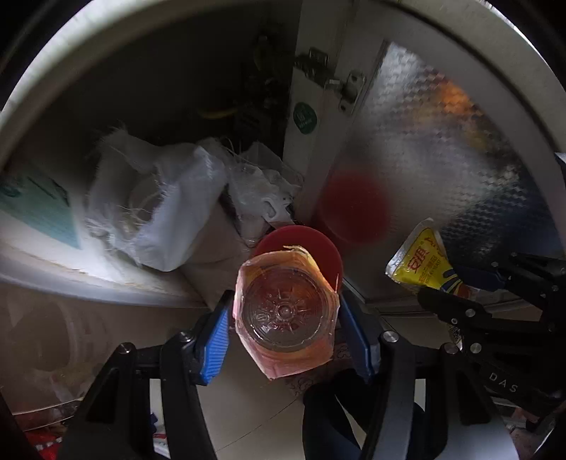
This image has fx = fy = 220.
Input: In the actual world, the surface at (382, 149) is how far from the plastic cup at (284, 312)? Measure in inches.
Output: 9.5 inches
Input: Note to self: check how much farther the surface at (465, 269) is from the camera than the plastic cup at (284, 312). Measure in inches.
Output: 1.3 inches
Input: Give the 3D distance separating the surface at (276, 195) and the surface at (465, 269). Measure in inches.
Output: 17.3 inches
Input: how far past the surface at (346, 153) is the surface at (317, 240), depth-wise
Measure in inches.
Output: 10.4 inches
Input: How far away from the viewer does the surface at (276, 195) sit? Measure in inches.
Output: 20.3 inches
